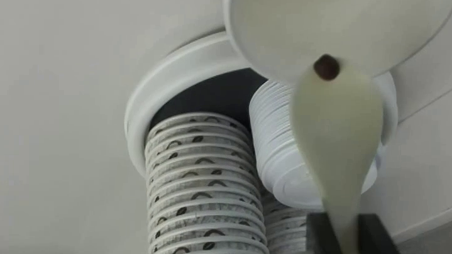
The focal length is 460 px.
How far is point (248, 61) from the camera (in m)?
0.192
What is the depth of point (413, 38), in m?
0.195
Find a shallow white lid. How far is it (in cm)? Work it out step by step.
Pixel: (359, 6)
Edge pixels: (225, 18), (446, 18)
Size in pixels = 446 - 225 = 221 px
Real size ≈ 8.8 cm
Distance from the camera = focal length * real size / size in pixels = 460 * 8.8 / 221 = 18.3 cm
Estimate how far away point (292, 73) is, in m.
0.201
